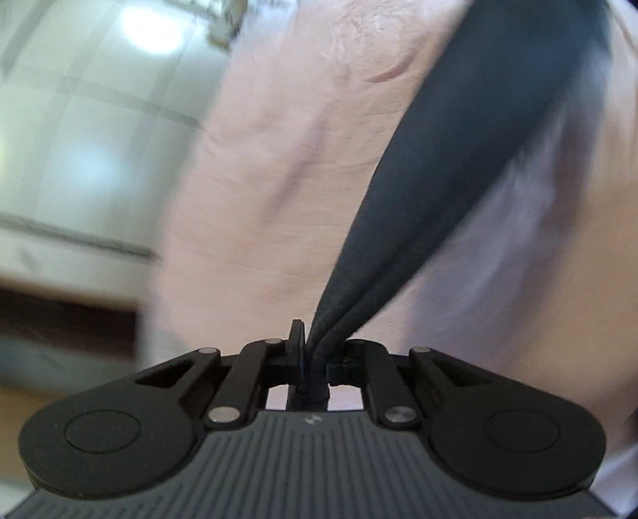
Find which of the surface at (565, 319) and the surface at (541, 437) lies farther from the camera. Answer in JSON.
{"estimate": "surface at (565, 319)"}
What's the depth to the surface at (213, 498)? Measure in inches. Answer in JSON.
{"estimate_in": 1.3}
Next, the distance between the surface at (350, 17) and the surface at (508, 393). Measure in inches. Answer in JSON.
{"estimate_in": 22.6}
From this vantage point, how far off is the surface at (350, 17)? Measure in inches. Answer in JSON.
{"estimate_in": 15.9}
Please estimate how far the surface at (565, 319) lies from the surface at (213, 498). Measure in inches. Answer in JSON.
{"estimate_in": 8.8}
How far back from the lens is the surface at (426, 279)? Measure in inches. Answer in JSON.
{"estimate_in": 9.9}
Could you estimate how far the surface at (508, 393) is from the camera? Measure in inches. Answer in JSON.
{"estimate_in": 2.2}
